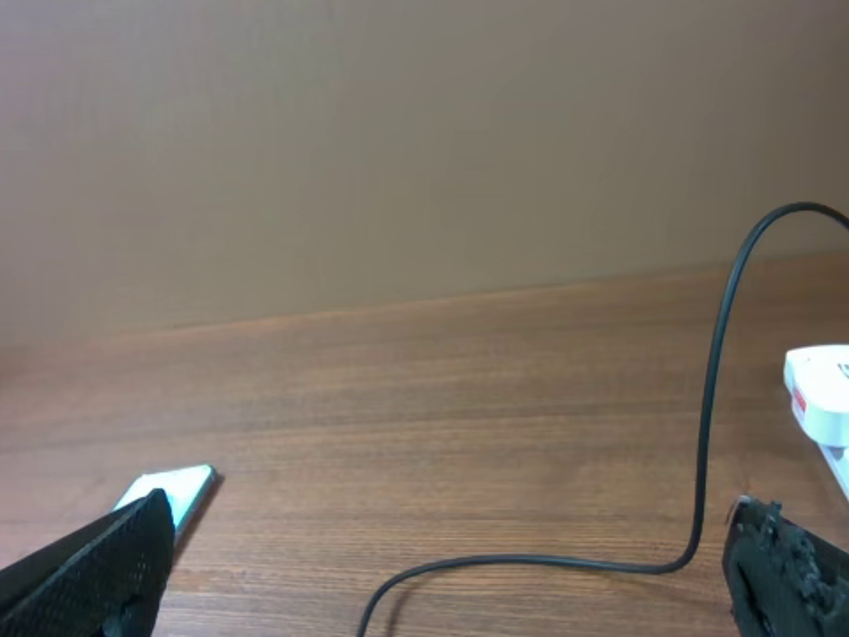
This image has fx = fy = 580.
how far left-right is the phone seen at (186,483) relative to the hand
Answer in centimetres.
Should be 19.6 centimetres to the left.
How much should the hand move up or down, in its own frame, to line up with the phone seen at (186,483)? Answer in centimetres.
Move the gripper 21.5 centimetres down.
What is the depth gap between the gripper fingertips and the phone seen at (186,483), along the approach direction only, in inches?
Something like 10.2 inches.
